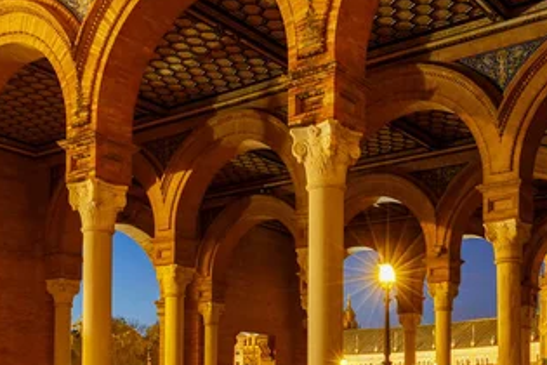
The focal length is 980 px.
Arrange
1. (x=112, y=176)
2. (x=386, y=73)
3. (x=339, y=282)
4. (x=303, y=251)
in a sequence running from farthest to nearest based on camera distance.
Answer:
(x=303, y=251) → (x=386, y=73) → (x=112, y=176) → (x=339, y=282)

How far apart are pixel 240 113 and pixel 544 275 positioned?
56.4 meters

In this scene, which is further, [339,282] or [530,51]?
[530,51]

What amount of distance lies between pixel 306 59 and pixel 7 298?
9.96 meters

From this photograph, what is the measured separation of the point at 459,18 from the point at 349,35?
3.60 meters

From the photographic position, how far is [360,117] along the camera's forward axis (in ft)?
30.8

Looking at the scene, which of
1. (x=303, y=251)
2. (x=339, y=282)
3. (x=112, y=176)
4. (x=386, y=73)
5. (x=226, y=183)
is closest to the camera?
(x=339, y=282)

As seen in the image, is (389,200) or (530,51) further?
(389,200)

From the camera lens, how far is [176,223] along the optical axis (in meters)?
16.5

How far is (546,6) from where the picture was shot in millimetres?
11852

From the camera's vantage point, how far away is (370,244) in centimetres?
2368

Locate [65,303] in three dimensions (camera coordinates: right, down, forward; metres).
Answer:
(-3.75, 2.18, 17.76)

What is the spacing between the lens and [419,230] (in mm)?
22915

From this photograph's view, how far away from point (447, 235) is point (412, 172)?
1.37 m

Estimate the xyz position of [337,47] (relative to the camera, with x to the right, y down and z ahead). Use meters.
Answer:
(0.59, -1.24, 9.13)

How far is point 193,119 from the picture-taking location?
16270mm

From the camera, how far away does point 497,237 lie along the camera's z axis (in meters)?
12.8

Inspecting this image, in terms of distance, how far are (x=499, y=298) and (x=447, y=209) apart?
5378 mm

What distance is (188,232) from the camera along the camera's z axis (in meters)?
16.7

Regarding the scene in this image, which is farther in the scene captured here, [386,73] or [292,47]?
[386,73]

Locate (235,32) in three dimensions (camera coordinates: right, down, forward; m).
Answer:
(-0.49, -1.92, 12.76)

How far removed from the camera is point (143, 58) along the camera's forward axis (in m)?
11.4

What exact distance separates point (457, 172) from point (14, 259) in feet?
26.9
